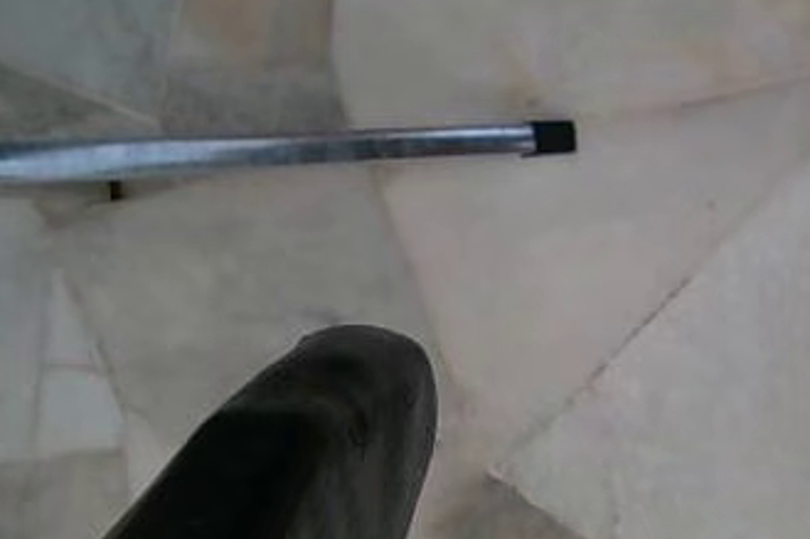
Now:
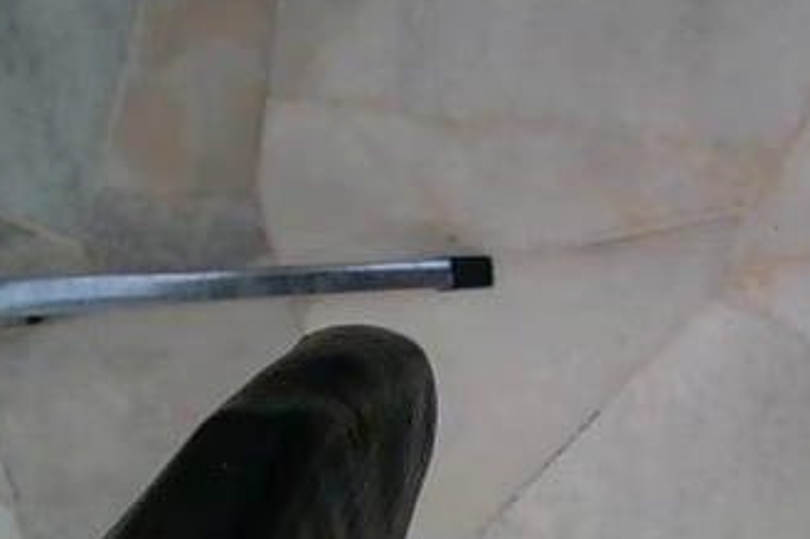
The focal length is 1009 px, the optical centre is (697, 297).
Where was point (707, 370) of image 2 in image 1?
[800, 235]
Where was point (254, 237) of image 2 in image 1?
[331, 106]
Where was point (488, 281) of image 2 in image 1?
[571, 147]
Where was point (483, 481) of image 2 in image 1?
[570, 350]
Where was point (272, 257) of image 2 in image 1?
[349, 125]
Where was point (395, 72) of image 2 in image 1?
out of view
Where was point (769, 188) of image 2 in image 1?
out of view
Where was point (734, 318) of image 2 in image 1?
out of view
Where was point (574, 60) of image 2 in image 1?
out of view
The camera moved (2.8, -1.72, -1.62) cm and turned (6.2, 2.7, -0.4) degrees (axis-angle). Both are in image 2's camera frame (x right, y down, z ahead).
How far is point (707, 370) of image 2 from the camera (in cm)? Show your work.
Match in image 1: (800, 235)
Lens distortion: small
Without the rotation = (800, 235) rotated by (-6.2, -2.7, 0.4) degrees = (752, 345)
Disparity in x = 752 - 707 = 45 px
Pixels from centre = 752 - 697 = 55 px
Depth = (focal length × move right - pixels from centre × move ahead) / disparity = (1009 × 2.8 - 55 × (-1.62)) / 45 = (2825.2 - (-89.1)) / 45 = 2914.3 / 45 = 64.8 cm
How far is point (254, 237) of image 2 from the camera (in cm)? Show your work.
Match in image 1: (331, 106)
Lens distortion: small
Without the rotation = (331, 106) rotated by (-6.2, -2.7, 0.4) degrees = (283, 212)
Disparity in x = 283 - 254 = 29 px
Pixels from centre = 283 - 697 = -414 px
Depth = (focal length × move right - pixels from centre × move ahead) / disparity = (1009 × 2.8 - (-414) × (-1.62)) / 29 = (2825.2 - 670.68) / 29 = 2154.52 / 29 = 74.3 cm
